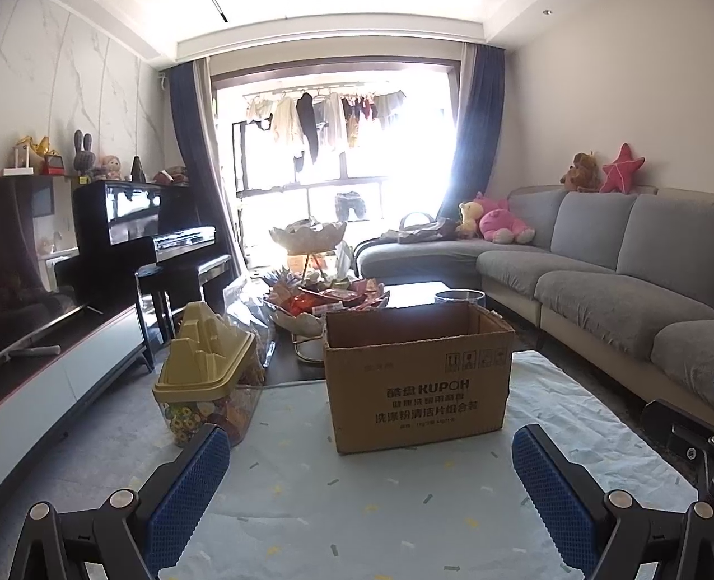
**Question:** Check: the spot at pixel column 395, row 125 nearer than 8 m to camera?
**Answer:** Yep

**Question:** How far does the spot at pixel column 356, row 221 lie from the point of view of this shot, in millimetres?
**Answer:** That's 4383 mm.

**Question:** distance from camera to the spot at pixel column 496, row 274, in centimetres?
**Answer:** The spot at pixel column 496, row 274 sits about 179.7 cm away.

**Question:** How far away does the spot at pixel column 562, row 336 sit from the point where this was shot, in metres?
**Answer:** I'd estimate 1.258 m.

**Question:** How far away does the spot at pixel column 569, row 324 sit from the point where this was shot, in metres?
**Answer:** The spot at pixel column 569, row 324 sits about 1.195 m away.

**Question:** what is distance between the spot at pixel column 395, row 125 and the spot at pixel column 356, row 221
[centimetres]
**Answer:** approx 139.0 cm

